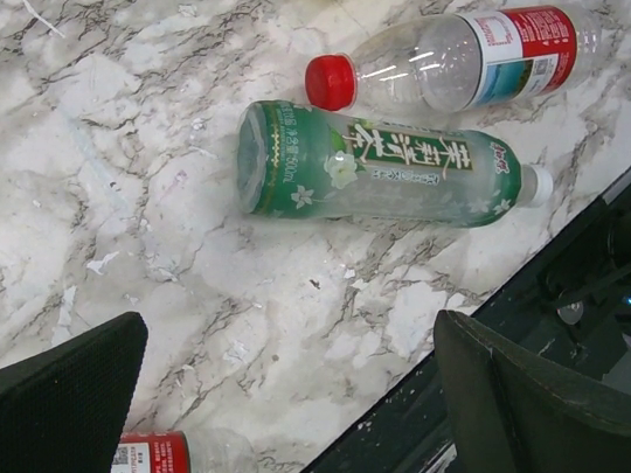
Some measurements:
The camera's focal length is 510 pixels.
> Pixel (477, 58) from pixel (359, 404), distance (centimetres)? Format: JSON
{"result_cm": 23.3}
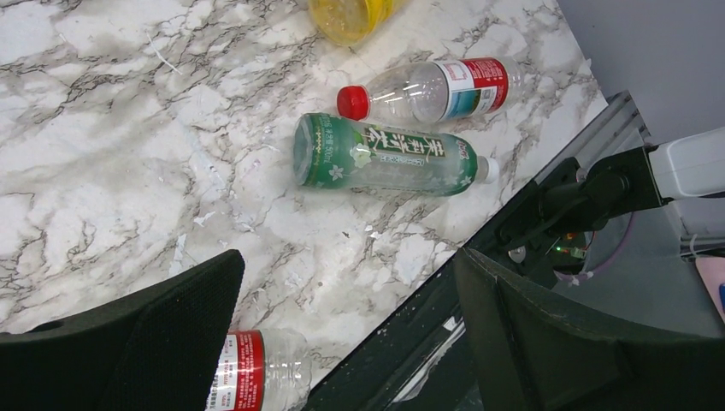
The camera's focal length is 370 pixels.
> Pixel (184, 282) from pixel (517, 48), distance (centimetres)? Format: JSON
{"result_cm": 55.2}
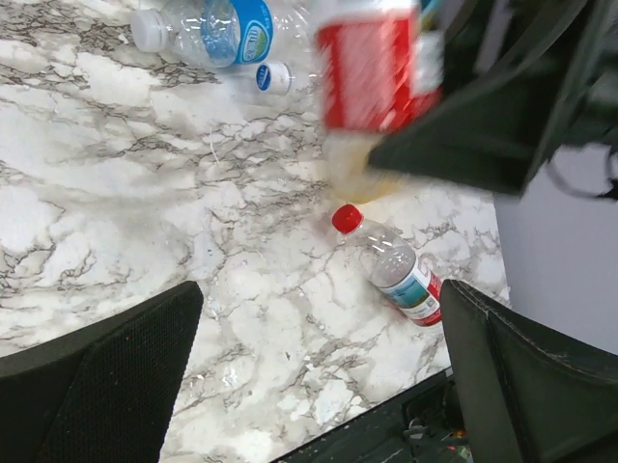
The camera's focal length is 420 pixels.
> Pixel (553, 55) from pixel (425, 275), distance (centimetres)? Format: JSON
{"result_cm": 34.7}
